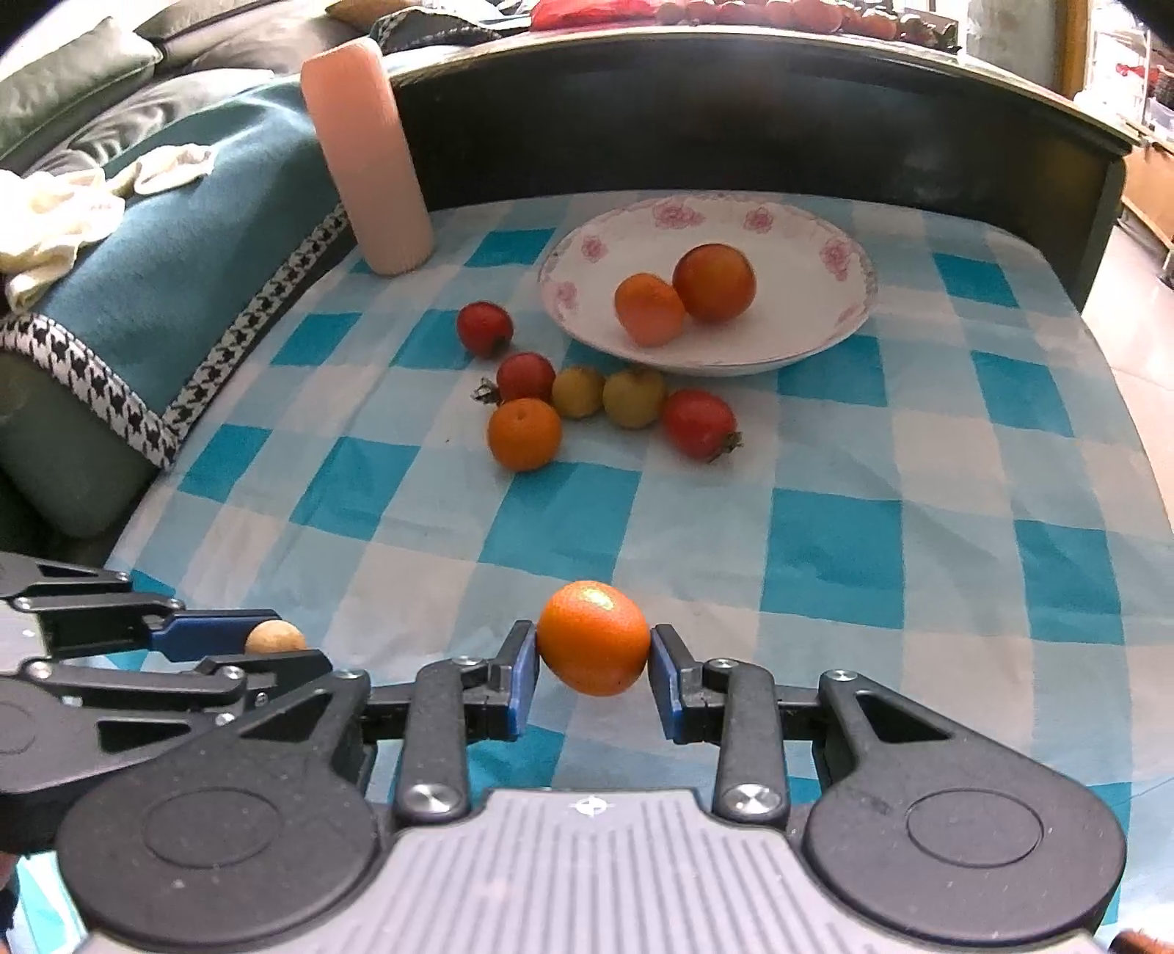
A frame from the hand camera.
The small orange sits 13.1cm from the camera.
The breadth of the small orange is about 3.1cm.
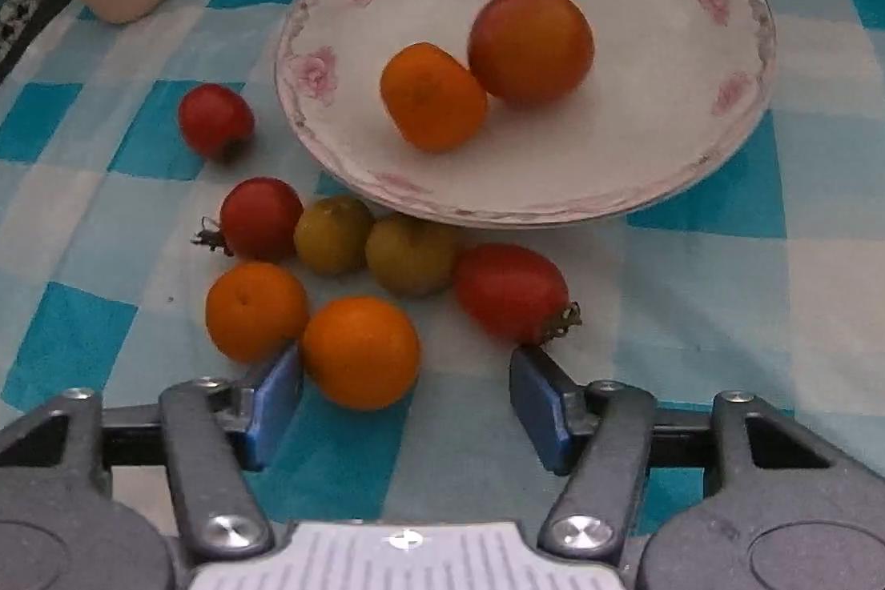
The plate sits 19.6cm from the camera.
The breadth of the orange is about 2.7cm.
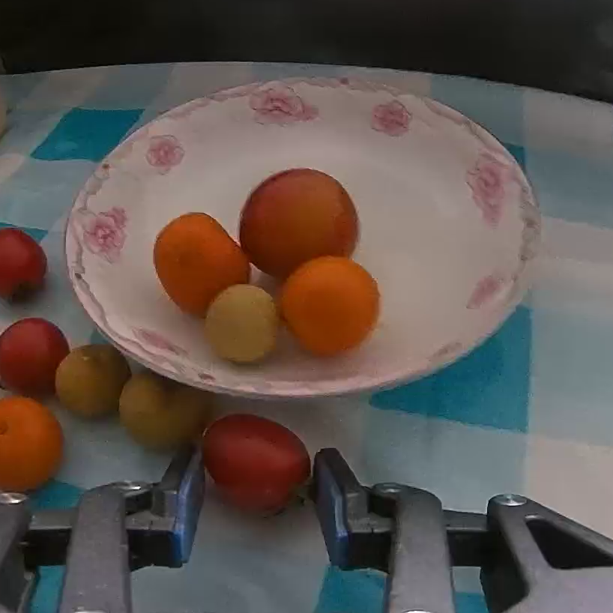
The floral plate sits 19.5cm from the camera.
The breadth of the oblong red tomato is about 2.8cm.
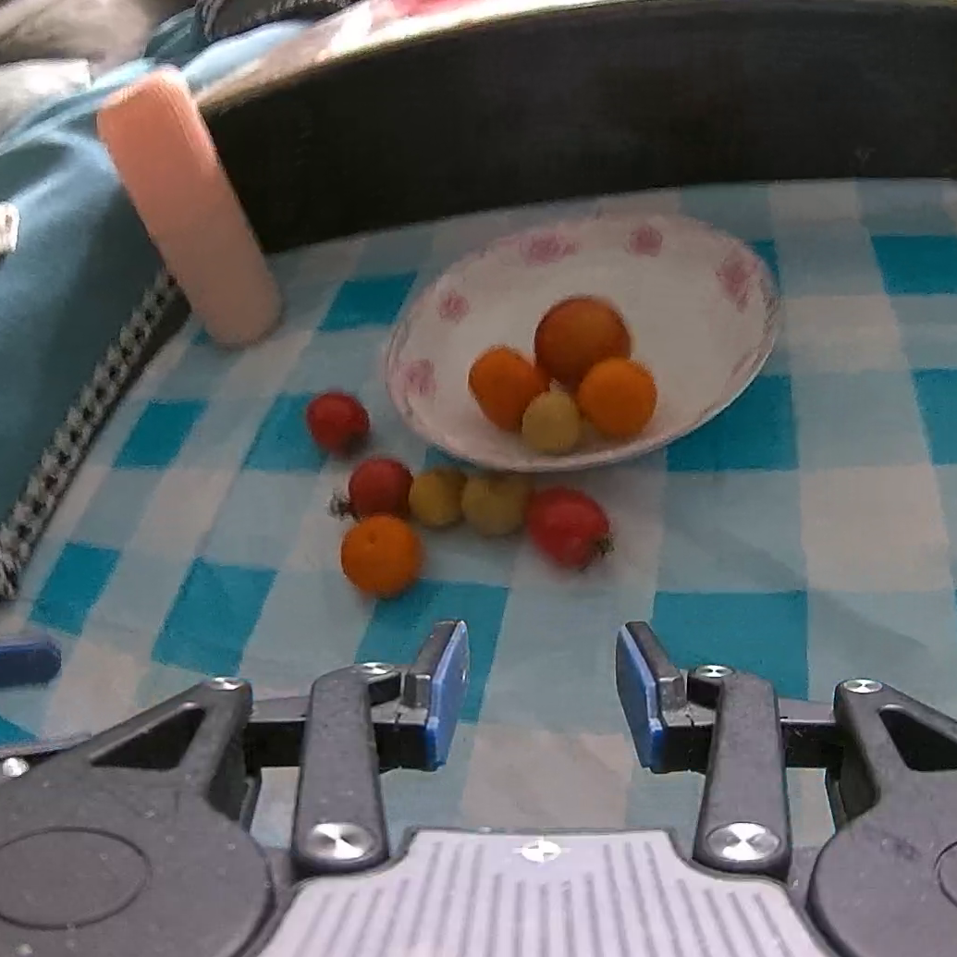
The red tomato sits 25.3cm from the camera.
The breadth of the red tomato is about 3.3cm.
